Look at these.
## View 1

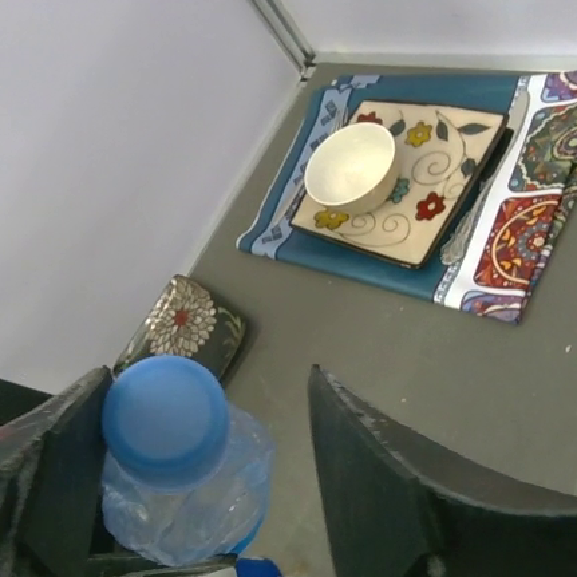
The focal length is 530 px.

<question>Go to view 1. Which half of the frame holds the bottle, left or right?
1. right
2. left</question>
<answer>2</answer>
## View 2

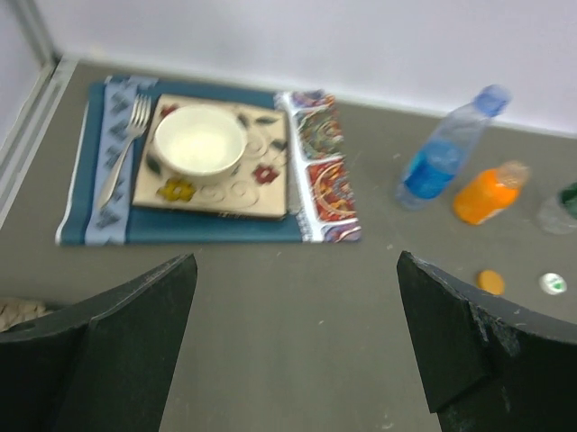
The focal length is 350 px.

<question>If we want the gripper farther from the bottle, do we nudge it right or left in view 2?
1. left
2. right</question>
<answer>1</answer>
